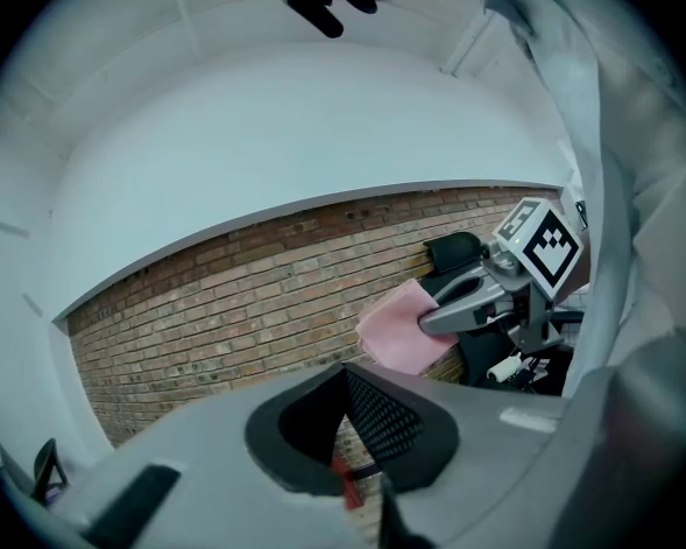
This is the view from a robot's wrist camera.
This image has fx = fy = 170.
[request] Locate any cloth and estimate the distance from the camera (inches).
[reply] x=401, y=328, 8 inches
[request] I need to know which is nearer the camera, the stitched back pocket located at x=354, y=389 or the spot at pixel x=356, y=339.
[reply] This photo doesn't show any stitched back pocket.
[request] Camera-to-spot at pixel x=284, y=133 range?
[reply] Its depth is about 25 inches.
